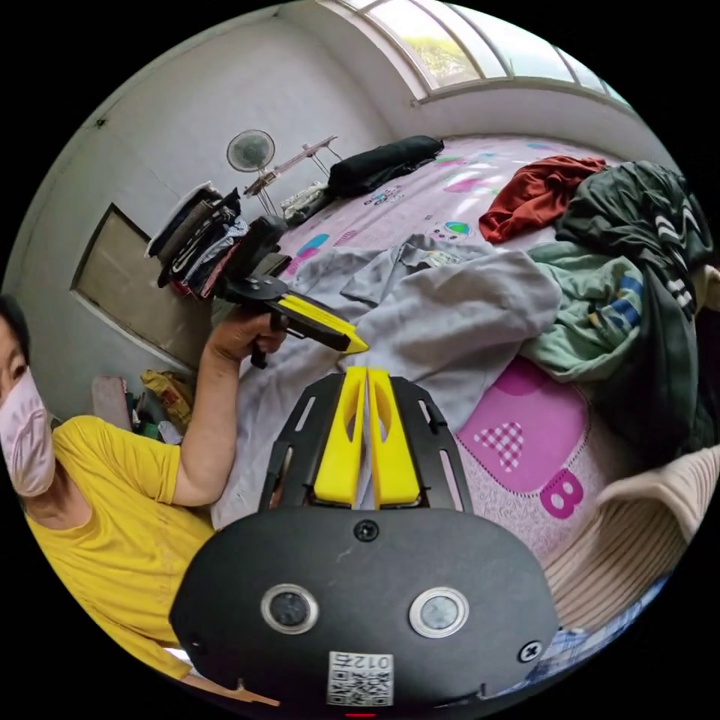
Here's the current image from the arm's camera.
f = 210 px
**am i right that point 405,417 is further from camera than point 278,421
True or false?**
False.

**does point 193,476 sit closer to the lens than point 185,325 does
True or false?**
True.

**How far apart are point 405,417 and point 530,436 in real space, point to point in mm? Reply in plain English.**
The Euclidean distance from point 405,417 to point 530,436 measures 148 mm.

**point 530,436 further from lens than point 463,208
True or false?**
False.

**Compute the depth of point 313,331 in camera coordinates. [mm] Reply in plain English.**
The distance from the camera to point 313,331 is 214 mm.

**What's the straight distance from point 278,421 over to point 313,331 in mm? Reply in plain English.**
The vector from point 278,421 to point 313,331 has a length of 149 mm.

